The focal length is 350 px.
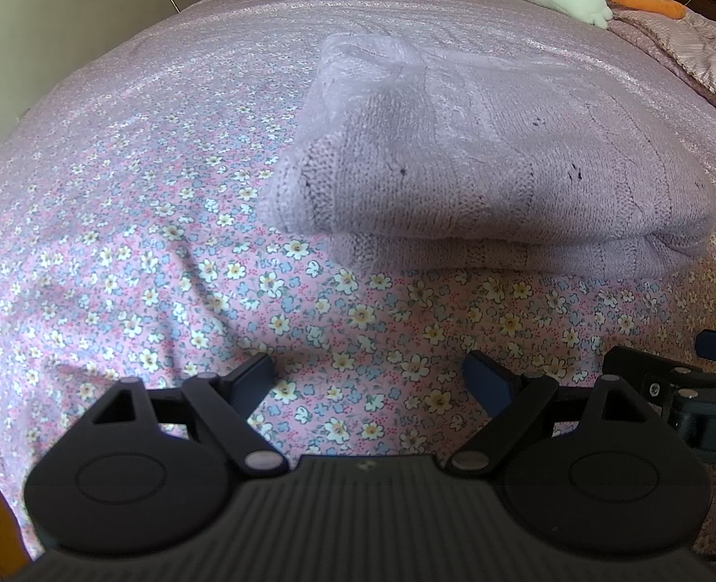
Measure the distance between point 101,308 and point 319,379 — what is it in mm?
119

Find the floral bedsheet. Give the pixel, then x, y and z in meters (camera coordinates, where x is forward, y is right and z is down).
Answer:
(172,275), at (0.152, -0.089, -0.007)

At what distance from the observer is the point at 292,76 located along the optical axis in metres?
0.27

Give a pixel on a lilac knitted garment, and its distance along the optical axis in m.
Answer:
(485, 169), 0.115 m

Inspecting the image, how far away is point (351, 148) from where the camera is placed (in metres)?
0.11

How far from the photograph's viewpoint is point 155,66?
1.184 feet

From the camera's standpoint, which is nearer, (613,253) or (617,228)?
(617,228)

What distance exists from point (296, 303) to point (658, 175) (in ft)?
0.58

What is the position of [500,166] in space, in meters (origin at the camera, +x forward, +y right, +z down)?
(0.115, 0.051, -0.045)

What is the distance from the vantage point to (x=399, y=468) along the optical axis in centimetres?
5.9

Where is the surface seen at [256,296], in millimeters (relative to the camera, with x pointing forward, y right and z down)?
(152, -45, 3)

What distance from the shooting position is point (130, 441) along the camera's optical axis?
0.06 m

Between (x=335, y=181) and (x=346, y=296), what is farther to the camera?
(x=346, y=296)

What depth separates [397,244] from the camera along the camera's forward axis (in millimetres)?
150

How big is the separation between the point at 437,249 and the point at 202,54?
43.0 cm

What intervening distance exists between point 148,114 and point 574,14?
1111 mm

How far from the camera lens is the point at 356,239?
15.1cm

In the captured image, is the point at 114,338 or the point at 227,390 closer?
the point at 227,390

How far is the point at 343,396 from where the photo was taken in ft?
0.43
